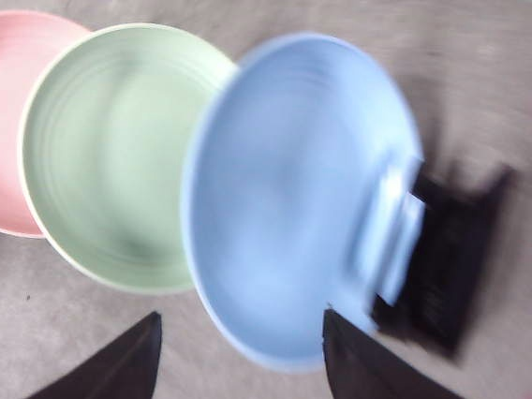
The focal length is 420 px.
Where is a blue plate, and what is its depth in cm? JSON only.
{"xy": [302, 214], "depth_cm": 28.4}
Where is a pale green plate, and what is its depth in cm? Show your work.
Location: (110, 117)
Endpoints: (92, 277), (142, 24)
Size in pixels = sqrt((142 - 92)^2 + (277 - 24)^2) = 258 px
True size ≈ 18.4 cm
Depth = focal length * true size / size in pixels = 420 * 18.4 / 258 = 30.0 cm
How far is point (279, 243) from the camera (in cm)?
27.5
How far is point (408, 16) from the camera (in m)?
0.377
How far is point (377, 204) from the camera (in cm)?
29.8
